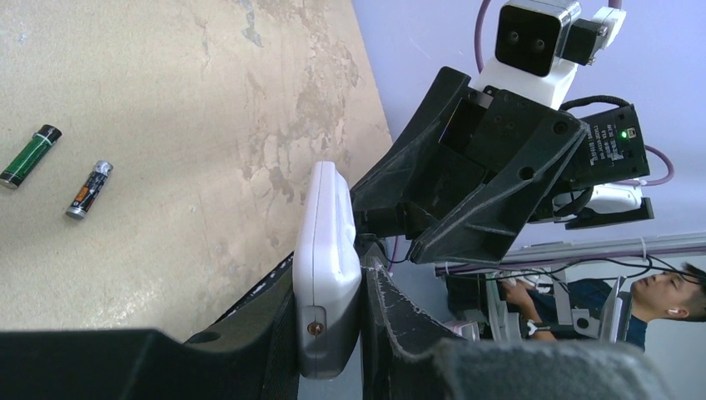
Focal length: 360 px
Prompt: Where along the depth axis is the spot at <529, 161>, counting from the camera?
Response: Approximately 20.5 cm.

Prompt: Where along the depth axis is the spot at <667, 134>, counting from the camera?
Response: Approximately 61.9 cm.

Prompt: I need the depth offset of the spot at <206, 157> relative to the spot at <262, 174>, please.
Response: Approximately -6.4 cm.

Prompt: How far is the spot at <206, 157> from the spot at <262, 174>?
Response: Approximately 7.4 cm.

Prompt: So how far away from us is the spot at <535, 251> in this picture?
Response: Approximately 77.5 cm.

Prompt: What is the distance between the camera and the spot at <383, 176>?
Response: Approximately 22.5 cm.

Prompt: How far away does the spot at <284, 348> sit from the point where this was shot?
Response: Approximately 6.4 cm.

